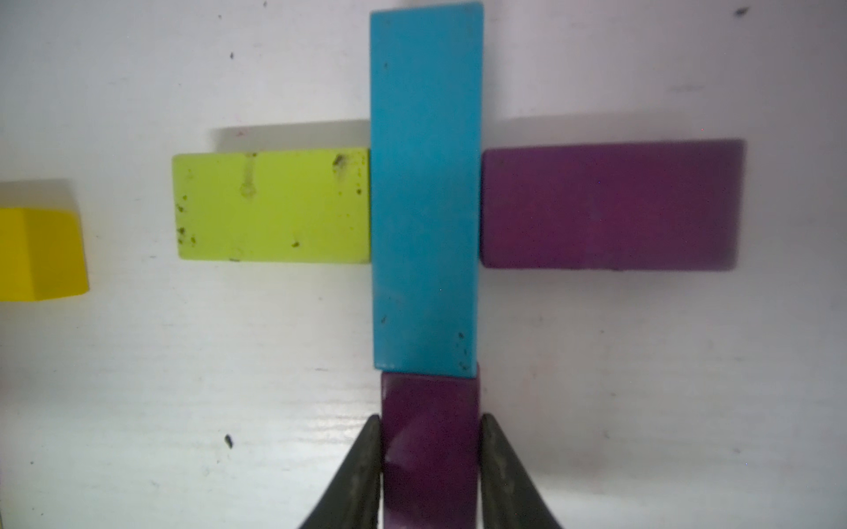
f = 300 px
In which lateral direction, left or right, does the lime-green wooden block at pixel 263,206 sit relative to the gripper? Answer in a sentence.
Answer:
Relative to my fingers, the lime-green wooden block at pixel 263,206 is on my left.
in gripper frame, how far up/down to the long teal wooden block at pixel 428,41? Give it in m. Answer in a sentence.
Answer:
The gripper's vertical error to the long teal wooden block at pixel 428,41, expressed in its own frame, is 0.101 meters up.
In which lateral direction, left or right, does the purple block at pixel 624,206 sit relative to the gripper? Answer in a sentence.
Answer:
Relative to my fingers, the purple block at pixel 624,206 is on my right.
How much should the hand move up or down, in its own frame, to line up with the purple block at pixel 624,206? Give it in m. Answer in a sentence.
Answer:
The up/down offset of the purple block at pixel 624,206 from the tool axis, in the end effector's frame, is 0.067 meters up.
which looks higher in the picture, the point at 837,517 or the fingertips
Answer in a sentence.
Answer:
The fingertips are higher in the picture.
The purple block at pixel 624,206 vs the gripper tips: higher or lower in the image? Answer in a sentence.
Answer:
In the image, the purple block at pixel 624,206 appears higher than the gripper tips.
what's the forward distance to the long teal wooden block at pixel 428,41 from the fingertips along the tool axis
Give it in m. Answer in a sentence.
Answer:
For the fingertips to be even with the long teal wooden block at pixel 428,41, the arm must advance 0.027 meters.
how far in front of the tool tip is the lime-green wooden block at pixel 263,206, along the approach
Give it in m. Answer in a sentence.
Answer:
The lime-green wooden block at pixel 263,206 lies ahead of the gripper tips, along the gripper axis, by 0.019 meters.
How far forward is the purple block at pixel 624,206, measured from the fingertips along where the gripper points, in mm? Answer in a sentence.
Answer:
The forward distance from the fingertips along the gripper's pointing direction to the purple block at pixel 624,206 is 8 millimeters.
